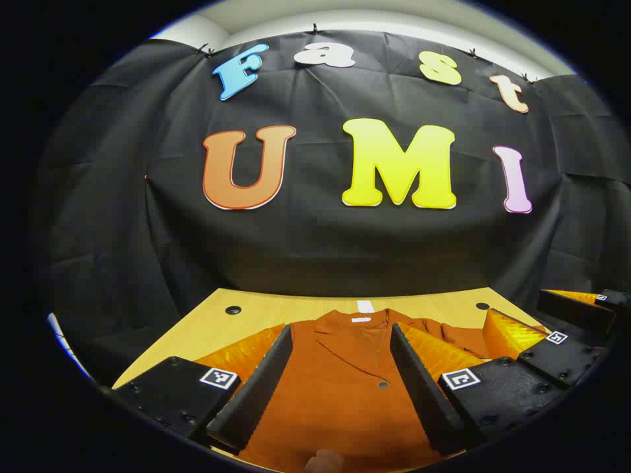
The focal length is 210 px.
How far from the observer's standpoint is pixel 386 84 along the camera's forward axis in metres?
0.437

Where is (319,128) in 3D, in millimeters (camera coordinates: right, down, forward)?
(-1, -343, 519)

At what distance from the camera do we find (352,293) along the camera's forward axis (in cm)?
59.0

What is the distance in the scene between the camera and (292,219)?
56.5 centimetres

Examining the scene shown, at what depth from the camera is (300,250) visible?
583 millimetres

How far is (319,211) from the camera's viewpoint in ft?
1.804

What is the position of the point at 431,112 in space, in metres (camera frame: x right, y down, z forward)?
(0.313, -0.410, 0.435)

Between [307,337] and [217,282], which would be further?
[217,282]

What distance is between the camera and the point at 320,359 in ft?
1.030

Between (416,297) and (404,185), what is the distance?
37.4cm

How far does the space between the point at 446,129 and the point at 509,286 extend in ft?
2.073

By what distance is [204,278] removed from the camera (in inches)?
25.39

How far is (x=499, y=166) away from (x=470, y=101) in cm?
28.1

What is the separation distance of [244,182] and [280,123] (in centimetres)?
22.5

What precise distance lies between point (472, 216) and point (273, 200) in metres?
0.573

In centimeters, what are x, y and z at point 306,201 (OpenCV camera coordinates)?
(-2.5, -10.6, 55.1)

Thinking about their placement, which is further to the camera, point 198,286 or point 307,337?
point 198,286

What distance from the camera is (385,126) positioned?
0.473 meters

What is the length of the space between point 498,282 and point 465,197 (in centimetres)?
36.3

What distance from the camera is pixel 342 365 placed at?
0.293 metres
